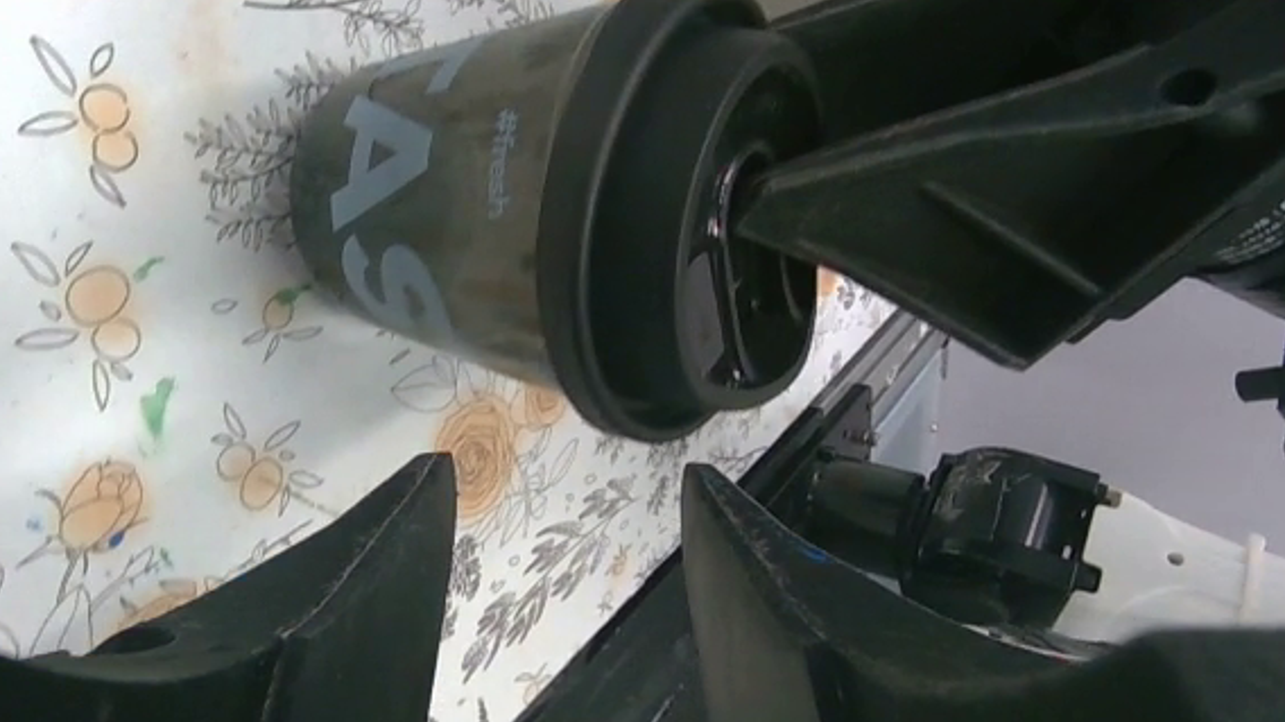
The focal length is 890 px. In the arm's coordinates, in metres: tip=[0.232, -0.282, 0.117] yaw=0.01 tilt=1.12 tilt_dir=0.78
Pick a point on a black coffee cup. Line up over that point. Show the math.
Black coffee cup: pixel (516, 195)
Where the gripper would land: (215, 402)
Offset right in the picture: about 0.005 m
Offset up in the picture: about 0.046 m
Picture right, in the arm's axes = (cos(yaw), sin(yaw)) = (cos(0.01), sin(0.01)) = (1.000, 0.010)
Picture up, in the arm's axes = (-sin(yaw), cos(yaw)) = (-0.010, 1.000)
Move = offset right * picture right + offset up * picture up = 0.005 * (1.000, 0.010) + 0.046 * (-0.010, 1.000) = (0.005, 0.046) m
New position = tip + move = (0.232, -0.282) + (0.005, 0.046) = (0.237, -0.236) m
Distance to move = sqrt(0.005^2 + 0.046^2) = 0.046 m
Lined up to begin with (within 0.02 m)? 0.046 >= 0.02, so no
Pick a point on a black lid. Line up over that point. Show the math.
Black lid: pixel (677, 320)
Where the gripper would land: (215, 402)
Offset right in the picture: about 0.013 m
Offset up in the picture: about 0.026 m
Picture right, in the arm's axes = (cos(yaw), sin(yaw)) = (cos(0.01), sin(0.01)) = (1.000, 0.010)
Picture up, in the arm's axes = (-sin(yaw), cos(yaw)) = (-0.010, 1.000)
Move = offset right * picture right + offset up * picture up = 0.013 * (1.000, 0.010) + 0.026 * (-0.010, 1.000) = (0.013, 0.026) m
New position = tip + move = (0.232, -0.282) + (0.013, 0.026) = (0.245, -0.256) m
Distance to move = sqrt(0.013^2 + 0.026^2) = 0.029 m
Lined up to begin with (within 0.02 m)? 0.029 >= 0.02, so no
